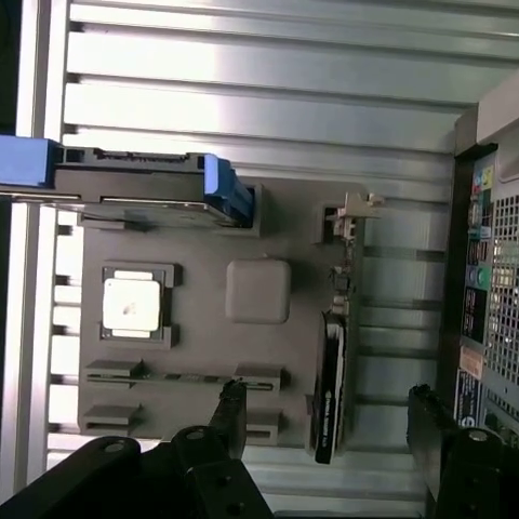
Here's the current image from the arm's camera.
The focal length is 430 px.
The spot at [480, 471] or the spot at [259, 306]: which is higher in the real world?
the spot at [480, 471]
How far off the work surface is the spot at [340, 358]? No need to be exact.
approximately 0.08 m
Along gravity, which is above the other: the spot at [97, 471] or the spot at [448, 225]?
the spot at [97, 471]
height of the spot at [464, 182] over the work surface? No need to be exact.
approximately 0.02 m
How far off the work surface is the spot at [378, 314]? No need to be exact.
approximately 0.00 m
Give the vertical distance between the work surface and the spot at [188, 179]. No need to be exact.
approximately 0.16 m
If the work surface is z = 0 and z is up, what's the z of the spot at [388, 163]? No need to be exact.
approximately 0.00 m
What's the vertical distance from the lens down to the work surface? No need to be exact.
approximately 0.34 m
